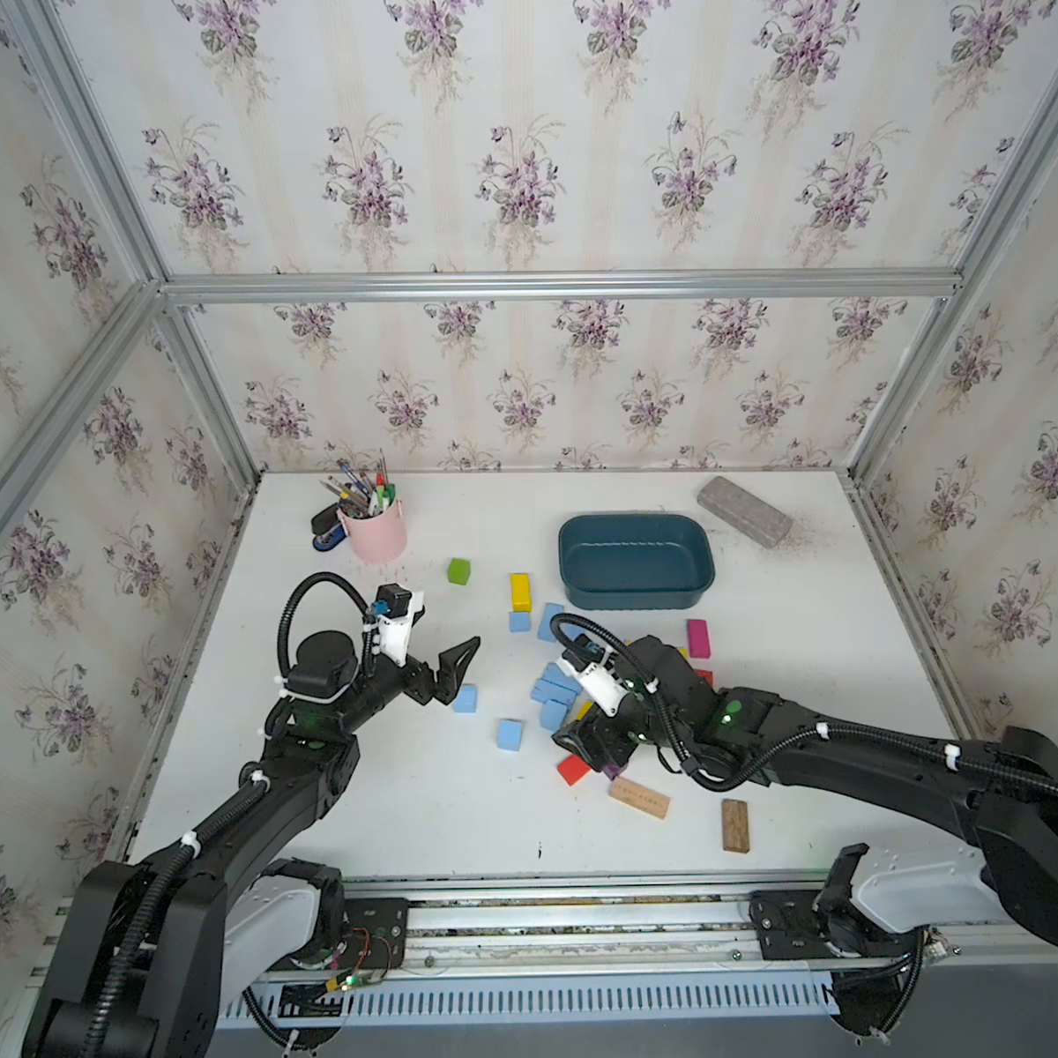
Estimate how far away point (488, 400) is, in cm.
114.7
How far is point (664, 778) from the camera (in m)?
0.864
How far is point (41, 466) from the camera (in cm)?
69.8
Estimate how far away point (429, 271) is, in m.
0.977
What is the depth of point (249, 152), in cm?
83.8
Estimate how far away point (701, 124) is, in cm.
84.2
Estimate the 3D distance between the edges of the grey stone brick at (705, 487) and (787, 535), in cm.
16.5
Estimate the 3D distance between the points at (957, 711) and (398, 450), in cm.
101.8
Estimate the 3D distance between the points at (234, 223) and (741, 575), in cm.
94.0
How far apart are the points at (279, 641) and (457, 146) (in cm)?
67.6
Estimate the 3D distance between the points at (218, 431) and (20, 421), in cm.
41.7
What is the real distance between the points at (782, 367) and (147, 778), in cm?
117.8
